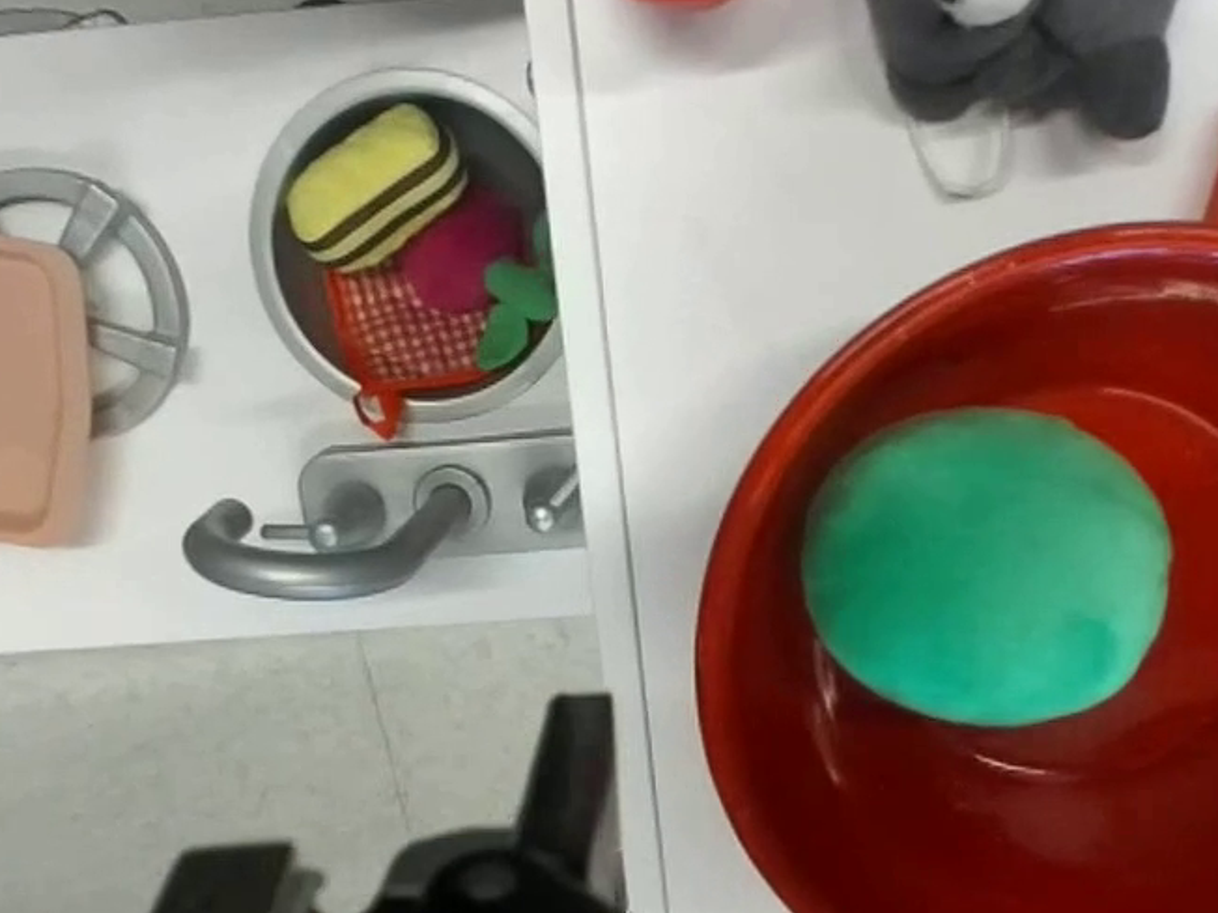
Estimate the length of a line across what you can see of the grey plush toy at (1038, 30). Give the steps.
True size ≈ 5.2 cm
Edges: (875, 30), (1164, 30)
Size in pixels = 1164 - 875 = 289 px
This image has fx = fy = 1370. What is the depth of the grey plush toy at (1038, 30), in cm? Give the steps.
Depth = focal length · true size / size in pixels = 1370 · 5.2 / 289 = 24.7 cm
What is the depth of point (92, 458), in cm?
68.5
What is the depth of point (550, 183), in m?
0.28
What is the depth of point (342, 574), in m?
0.55
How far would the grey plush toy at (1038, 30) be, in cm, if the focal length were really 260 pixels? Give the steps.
Depth = focal length · true size / size in pixels = 260 · 5.2 / 289 = 4.7 cm
